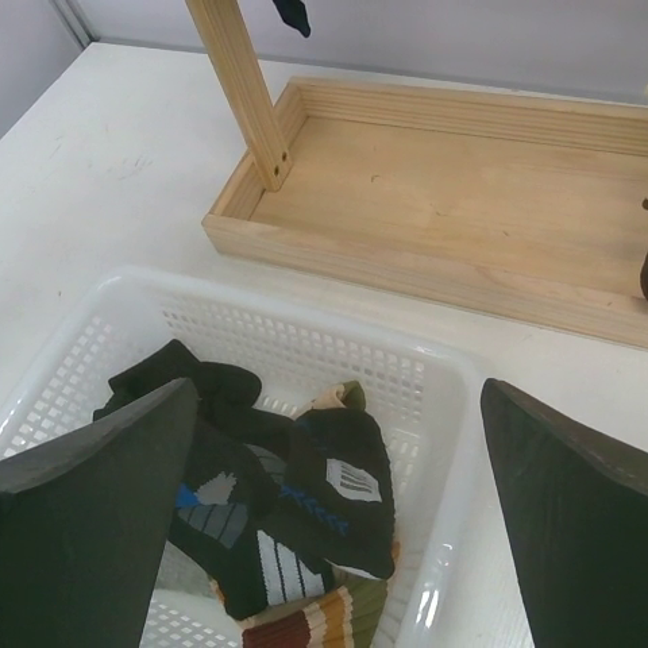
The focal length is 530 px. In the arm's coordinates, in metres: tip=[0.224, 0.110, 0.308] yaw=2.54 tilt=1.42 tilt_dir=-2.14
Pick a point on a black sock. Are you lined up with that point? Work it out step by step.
Black sock: pixel (311, 498)
Where the gripper would land if lowered vertically: (406, 545)
Offset right in the picture ≈ -0.048 m
Offset up in the picture ≈ 0.011 m
Picture right, in the arm's axes = (cos(yaw), sin(yaw)) = (cos(2.54), sin(2.54)) = (-0.824, 0.566)
Picture up, in the arm's axes = (-sin(yaw), cos(yaw)) = (-0.566, -0.824)
Move = offset right * picture right + offset up * picture up = -0.048 * (-0.824, 0.566) + 0.011 * (-0.566, -0.824) = (0.033, -0.036) m
New position = tip + move = (0.224, 0.110) + (0.033, -0.036) = (0.257, 0.074) m
Length of the move = sqrt(0.033^2 + (-0.036)^2) = 0.049 m
Lined up (within 0.02 m)? 0.049 >= 0.02, so no
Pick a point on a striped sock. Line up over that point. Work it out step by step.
Striped sock: pixel (311, 627)
Where the gripper would land if lowered vertically: (406, 545)
Offset right in the picture ≈ -0.059 m
Offset up in the picture ≈ -0.055 m
Picture right, in the arm's axes = (cos(yaw), sin(yaw)) = (cos(2.54), sin(2.54)) = (-0.824, 0.566)
Picture up, in the arm's axes = (-sin(yaw), cos(yaw)) = (-0.566, -0.824)
Move = offset right * picture right + offset up * picture up = -0.059 * (-0.824, 0.566) + (-0.055) * (-0.566, -0.824) = (0.080, 0.012) m
New position = tip + move = (0.224, 0.110) + (0.080, 0.012) = (0.304, 0.122) m
Length of the move = sqrt(0.080^2 + 0.012^2) = 0.081 m
Lined up already (within 0.02 m)? 0.081 >= 0.02, so no
